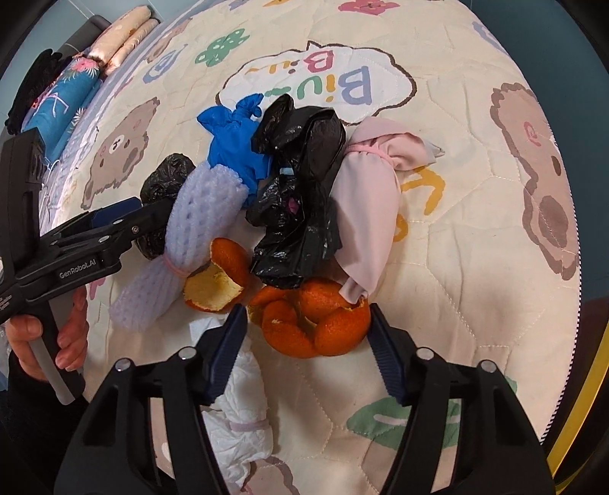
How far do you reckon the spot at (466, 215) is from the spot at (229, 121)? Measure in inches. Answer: 7.4
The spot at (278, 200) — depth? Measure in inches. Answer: 4.8
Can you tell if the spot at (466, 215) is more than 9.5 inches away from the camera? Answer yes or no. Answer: no
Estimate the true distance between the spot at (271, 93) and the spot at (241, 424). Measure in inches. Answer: 10.3
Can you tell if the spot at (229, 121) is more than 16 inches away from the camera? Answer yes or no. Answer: no
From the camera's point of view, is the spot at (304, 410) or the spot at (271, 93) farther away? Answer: spot at (271, 93)
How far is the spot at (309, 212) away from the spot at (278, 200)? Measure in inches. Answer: 0.8
